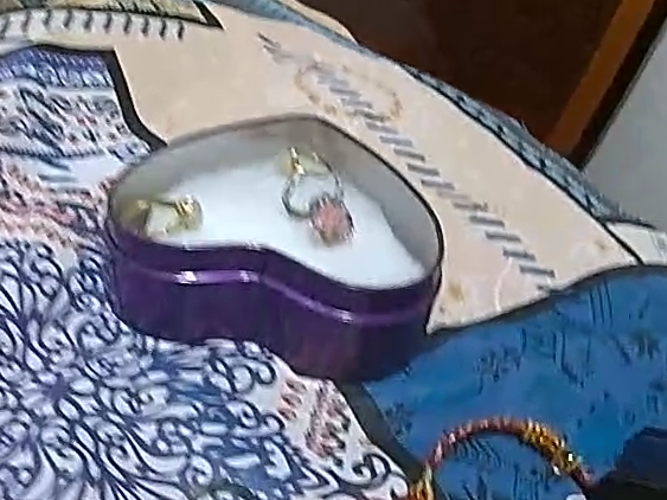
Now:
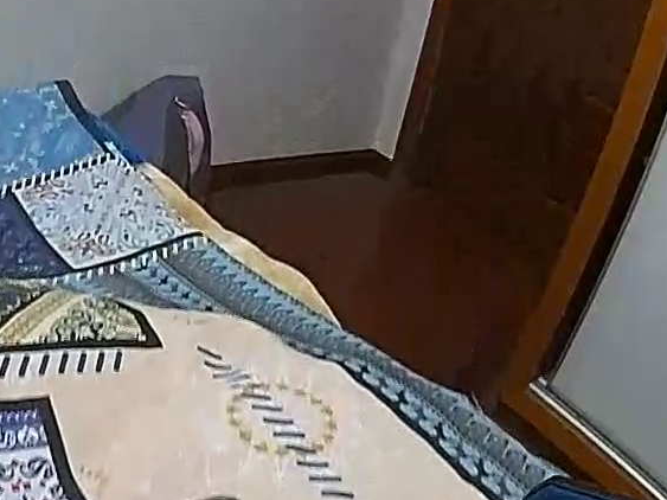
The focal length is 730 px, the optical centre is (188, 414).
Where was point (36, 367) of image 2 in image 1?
[100, 24]
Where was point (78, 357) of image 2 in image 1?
[142, 23]
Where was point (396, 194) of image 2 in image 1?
[414, 12]
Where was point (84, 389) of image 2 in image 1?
[149, 48]
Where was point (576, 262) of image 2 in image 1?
[601, 80]
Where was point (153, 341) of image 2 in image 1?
[214, 23]
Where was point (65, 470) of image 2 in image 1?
[131, 112]
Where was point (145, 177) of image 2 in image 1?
out of view
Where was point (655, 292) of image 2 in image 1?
out of view
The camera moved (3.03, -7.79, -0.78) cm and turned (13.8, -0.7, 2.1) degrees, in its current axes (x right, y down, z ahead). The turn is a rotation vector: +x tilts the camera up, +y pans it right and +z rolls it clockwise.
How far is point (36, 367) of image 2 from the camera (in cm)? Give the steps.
Match in image 1: (100, 24)
Lens distortion: too large to triangulate
Estimated depth ≈ 33.9 cm
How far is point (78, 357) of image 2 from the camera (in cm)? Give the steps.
Match in image 1: (142, 23)
Lens distortion: too large to triangulate
Estimated depth ≈ 35.5 cm
